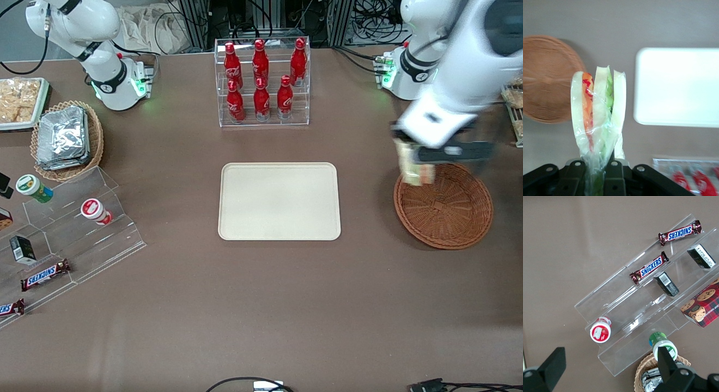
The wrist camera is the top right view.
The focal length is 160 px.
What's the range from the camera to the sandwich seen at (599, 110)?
The distance between the lens and the sandwich seen at (599, 110) is 137mm.
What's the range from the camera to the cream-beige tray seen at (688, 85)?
The distance between the lens and the cream-beige tray seen at (688, 85) is 538mm.
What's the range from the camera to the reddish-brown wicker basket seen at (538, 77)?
The distance between the lens and the reddish-brown wicker basket seen at (538, 77) is 542mm.
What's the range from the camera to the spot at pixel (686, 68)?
The distance between the lens and the spot at pixel (686, 68) is 522mm.
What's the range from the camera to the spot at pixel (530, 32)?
The distance between the lens and the spot at pixel (530, 32) is 507mm.
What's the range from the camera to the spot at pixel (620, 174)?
The distance between the lens and the spot at pixel (620, 174) is 101mm.
